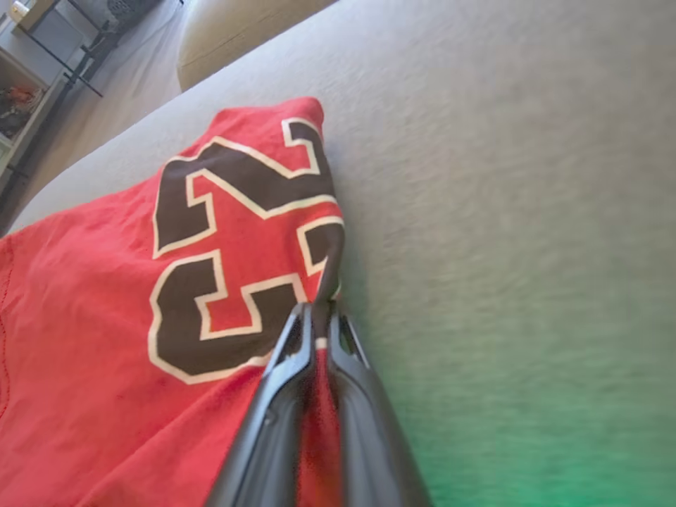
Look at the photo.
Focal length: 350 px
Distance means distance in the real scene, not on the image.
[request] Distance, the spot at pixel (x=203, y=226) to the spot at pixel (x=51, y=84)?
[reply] About 2724 millimeters
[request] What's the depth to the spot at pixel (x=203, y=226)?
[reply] About 134 millimeters
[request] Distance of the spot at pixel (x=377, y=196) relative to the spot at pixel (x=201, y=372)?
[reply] About 86 millimeters
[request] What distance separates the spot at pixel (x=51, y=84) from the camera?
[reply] About 2022 millimeters
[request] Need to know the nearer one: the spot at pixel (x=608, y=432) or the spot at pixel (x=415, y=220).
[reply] The spot at pixel (x=608, y=432)
